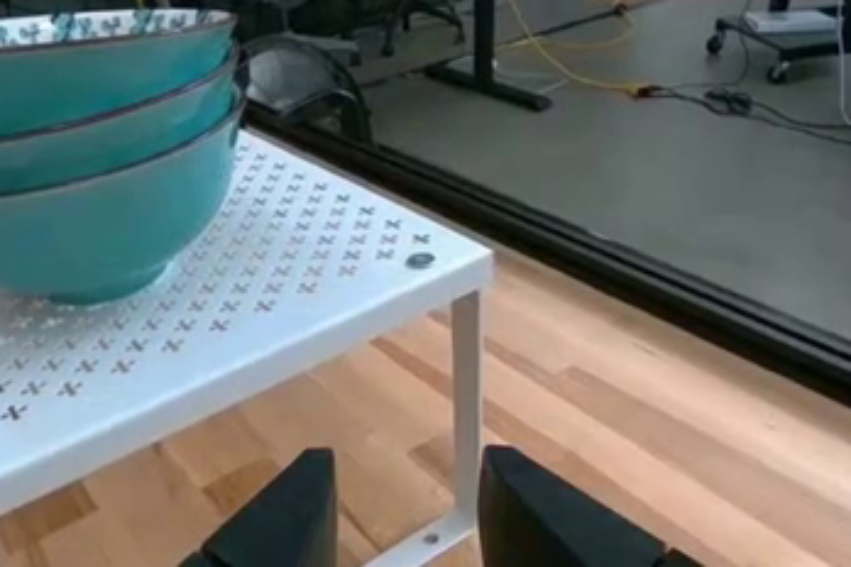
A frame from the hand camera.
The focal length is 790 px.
How deep is the patterned bowl near (62, 155) relative to the fingertips, in the gripper's pointing direction?
(1) 11.2 cm
(2) 5.7 cm
Answer:
1
Looking at this wrist-camera photo, should the end effector go up or down to be pointed right at the patterned bowl near (62, 155)?
(1) up
(2) down
Answer:
1
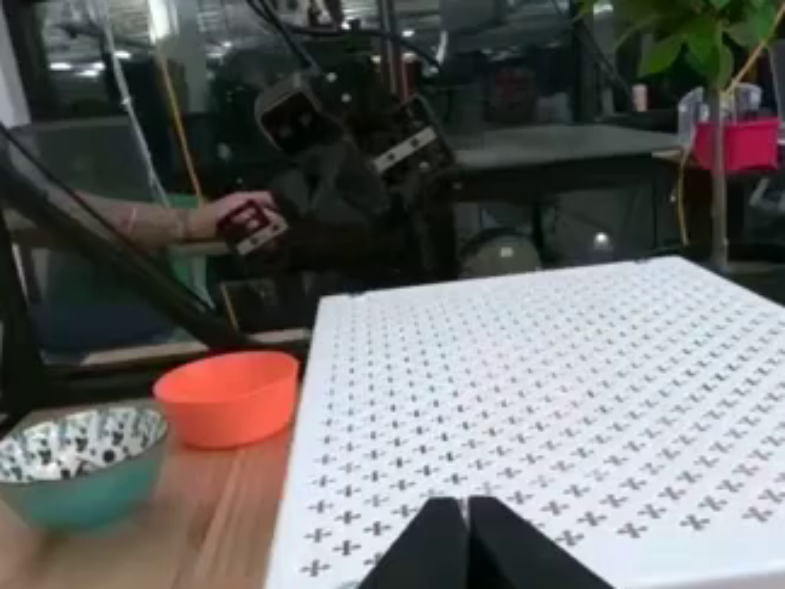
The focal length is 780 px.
How deep is the patterned bowl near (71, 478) relative to the fingertips, in the gripper's pointing direction?
(1) 54.6 cm
(2) 32.8 cm
Answer:
2
